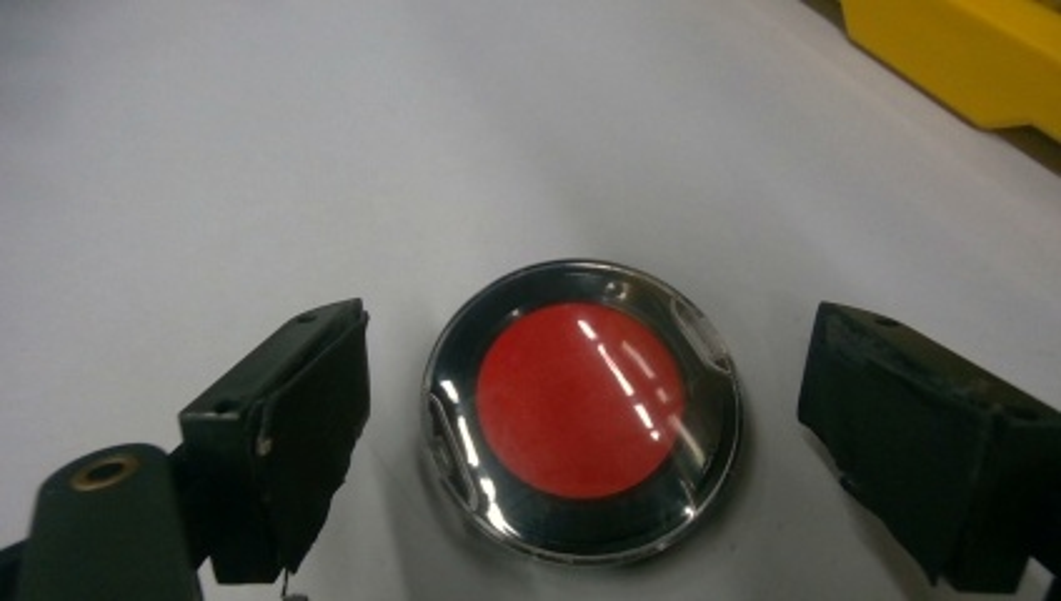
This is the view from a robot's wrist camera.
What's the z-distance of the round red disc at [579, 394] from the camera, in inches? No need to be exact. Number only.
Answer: 4
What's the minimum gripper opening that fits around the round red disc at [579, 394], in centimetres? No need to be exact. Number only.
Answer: 4
